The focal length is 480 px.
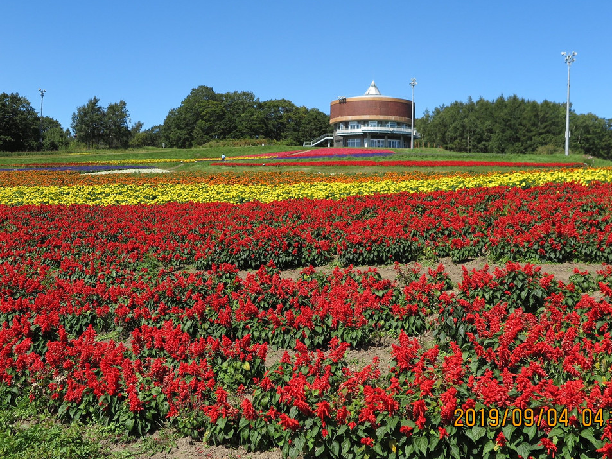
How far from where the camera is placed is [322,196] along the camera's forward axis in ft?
54.2

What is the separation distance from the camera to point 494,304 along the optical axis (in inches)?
260

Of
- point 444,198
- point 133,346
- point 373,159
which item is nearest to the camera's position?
point 133,346

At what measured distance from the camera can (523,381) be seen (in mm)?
3843

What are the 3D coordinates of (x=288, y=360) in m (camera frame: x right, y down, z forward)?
(-0.18, 1.39, 5.14)

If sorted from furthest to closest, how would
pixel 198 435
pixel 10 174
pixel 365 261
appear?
pixel 10 174 > pixel 365 261 > pixel 198 435

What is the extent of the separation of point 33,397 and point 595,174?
1775 centimetres

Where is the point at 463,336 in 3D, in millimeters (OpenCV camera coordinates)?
(1873, 1270, 5759)

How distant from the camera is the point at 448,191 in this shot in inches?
578

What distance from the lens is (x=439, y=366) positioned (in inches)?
185

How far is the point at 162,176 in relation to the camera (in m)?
27.7

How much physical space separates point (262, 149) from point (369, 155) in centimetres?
2699

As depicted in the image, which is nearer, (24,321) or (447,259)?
(24,321)

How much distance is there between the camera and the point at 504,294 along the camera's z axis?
6.72 meters

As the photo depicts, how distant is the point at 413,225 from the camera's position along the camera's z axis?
10.3m

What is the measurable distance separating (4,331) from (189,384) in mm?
3026

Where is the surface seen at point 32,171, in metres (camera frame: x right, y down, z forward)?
(-20.20, -4.32, 35.26)

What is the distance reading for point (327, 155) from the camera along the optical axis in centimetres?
4845

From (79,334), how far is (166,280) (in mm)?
1539

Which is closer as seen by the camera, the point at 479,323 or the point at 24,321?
the point at 479,323

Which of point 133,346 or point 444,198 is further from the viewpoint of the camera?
point 444,198

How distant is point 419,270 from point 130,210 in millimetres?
9760

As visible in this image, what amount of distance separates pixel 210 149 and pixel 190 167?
2955 cm
